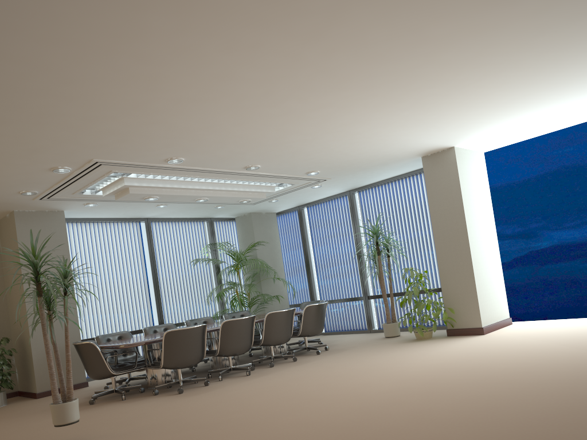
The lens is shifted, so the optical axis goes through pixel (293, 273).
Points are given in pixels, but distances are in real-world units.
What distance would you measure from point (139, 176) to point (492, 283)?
19.2 feet

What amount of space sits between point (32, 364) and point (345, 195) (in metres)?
6.76

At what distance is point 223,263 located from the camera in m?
11.9

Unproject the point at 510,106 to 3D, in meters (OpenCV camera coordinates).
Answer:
(2.75, -2.11, 6.40)

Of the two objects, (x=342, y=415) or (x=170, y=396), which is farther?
(x=170, y=396)

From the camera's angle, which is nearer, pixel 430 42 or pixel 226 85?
pixel 430 42

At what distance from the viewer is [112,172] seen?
22.1 ft

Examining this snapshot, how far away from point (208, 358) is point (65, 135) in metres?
5.07

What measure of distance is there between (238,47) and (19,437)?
14.8ft

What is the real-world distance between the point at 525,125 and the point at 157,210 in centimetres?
659

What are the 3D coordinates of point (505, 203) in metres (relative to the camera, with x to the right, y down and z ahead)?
(13.41, -4.48, 32.02)

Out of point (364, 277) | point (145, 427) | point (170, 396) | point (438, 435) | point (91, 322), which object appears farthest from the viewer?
point (364, 277)

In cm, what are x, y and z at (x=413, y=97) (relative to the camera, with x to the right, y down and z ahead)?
(132, -193, 555)

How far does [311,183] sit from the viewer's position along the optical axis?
9276 mm

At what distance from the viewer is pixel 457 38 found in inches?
167

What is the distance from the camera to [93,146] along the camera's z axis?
565 cm

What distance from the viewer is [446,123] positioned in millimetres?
6729

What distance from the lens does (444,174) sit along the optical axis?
8.25 m

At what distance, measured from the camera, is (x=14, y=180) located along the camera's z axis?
6510mm

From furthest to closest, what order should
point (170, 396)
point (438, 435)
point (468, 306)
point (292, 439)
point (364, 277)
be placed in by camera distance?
1. point (364, 277)
2. point (468, 306)
3. point (170, 396)
4. point (292, 439)
5. point (438, 435)

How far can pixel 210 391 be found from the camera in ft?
21.2

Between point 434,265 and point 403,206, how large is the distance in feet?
4.34
